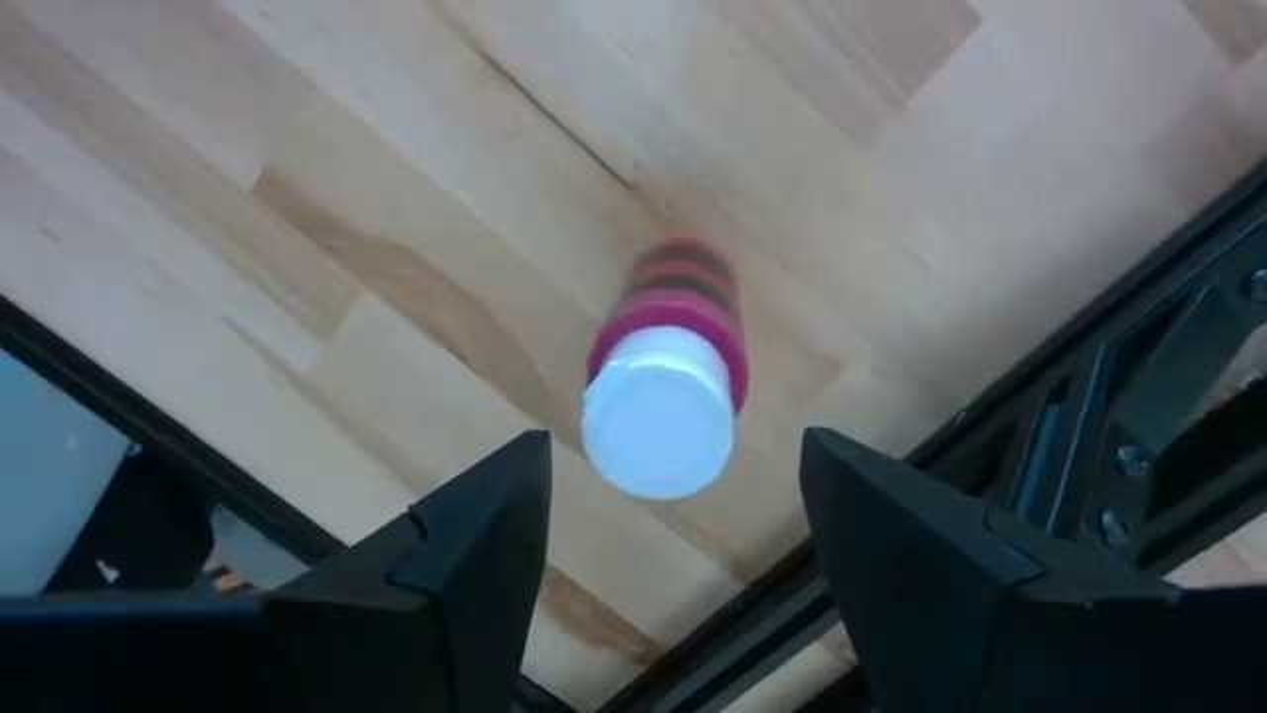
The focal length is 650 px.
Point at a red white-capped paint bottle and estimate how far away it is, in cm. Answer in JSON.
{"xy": [668, 377], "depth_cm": 11.2}
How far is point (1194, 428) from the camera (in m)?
0.189
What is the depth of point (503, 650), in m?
0.078
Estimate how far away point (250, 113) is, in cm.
19.9
